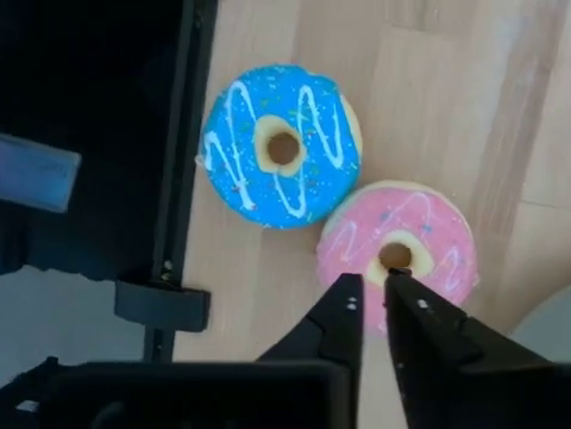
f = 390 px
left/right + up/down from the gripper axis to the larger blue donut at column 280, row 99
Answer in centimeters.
3.8 cm to the left, then 4.3 cm up
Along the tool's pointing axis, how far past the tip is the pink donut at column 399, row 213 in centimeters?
8.3 cm
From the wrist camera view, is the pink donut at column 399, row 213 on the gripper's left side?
No
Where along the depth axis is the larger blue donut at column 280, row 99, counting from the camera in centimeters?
18.7 cm
